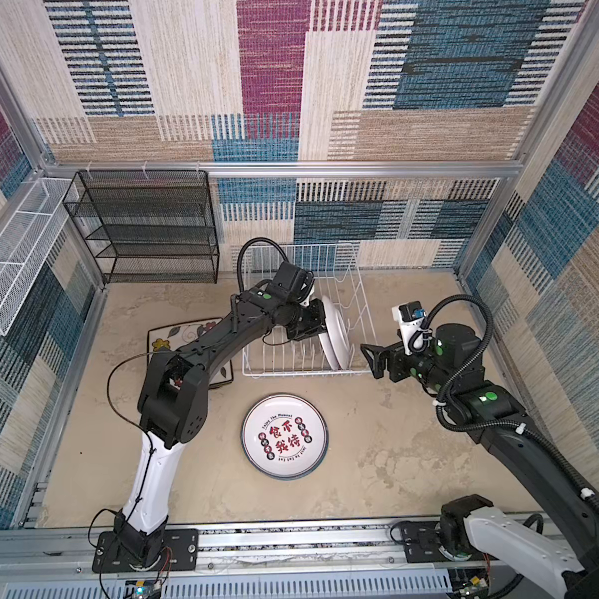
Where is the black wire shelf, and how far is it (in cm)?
(139, 225), 111.2 cm
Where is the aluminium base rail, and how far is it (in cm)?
(346, 561), 74.1 cm
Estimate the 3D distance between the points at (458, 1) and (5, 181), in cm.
99.0
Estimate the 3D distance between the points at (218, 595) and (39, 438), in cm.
56.9
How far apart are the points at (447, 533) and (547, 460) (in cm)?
28.7
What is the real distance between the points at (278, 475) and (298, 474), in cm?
4.3
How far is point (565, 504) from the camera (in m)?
0.448
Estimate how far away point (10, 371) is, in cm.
83.7
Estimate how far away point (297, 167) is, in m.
0.998
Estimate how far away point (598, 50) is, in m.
0.748
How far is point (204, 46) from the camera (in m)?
0.757
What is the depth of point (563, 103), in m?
0.832
